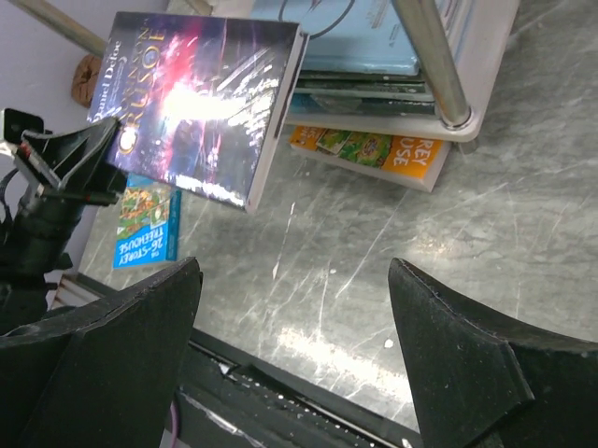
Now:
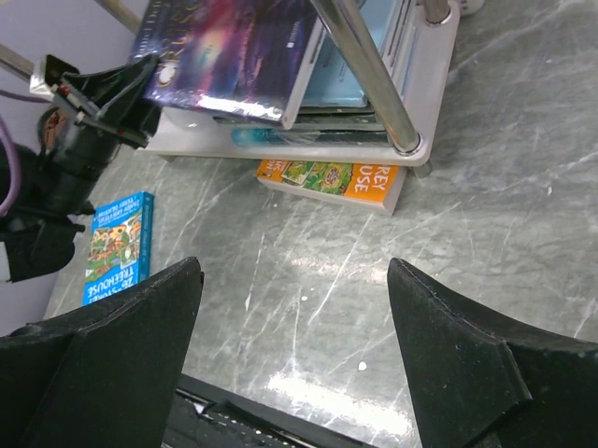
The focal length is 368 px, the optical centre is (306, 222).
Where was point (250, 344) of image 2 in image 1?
[276, 312]
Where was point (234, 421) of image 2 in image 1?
[257, 384]
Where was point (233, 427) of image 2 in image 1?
[256, 390]
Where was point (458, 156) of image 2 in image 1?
[509, 132]
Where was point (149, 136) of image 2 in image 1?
moved
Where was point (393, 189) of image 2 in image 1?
[435, 165]
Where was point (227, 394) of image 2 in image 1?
[251, 358]
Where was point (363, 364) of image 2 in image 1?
[389, 342]
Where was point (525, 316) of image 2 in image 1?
[568, 309]
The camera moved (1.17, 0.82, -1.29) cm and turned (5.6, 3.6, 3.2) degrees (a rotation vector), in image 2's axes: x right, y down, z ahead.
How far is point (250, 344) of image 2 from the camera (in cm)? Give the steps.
Same point in image 1: (276, 312)
Lens distortion: small
Without the rotation = (276, 312) rotated by (-5.6, -3.6, -3.2) degrees = (258, 354)
Shift in y = 354 - 344 = 10 px
Pixels from centre = 354 - 222 = 132 px
Depth = (focal length * move down - pixels from centre * move ahead) / shift = (368 * 0.82 - 132 * (-1.29)) / 10 = (301.76 - (-170.28)) / 10 = 472.04 / 10 = 47.2 cm
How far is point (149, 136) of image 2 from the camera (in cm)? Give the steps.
Same point in image 1: it moved, so can't triangulate
Depth by eye ≈ 41.7 cm
